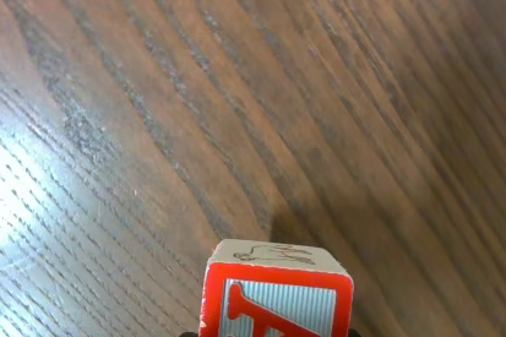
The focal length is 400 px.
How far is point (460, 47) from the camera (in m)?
0.137
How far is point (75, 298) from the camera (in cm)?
13.5
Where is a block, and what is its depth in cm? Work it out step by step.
Location: (278, 286)
Opposite edges: (201, 317), (347, 334)
Size in pixels = sqrt((347 - 201)^2 + (334 - 317)^2) = 147 px
Actual size ≈ 2.9 cm
Depth = focal length * actual size / size in pixels = 400 * 2.9 / 147 = 7.9 cm
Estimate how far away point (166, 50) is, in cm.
12.6
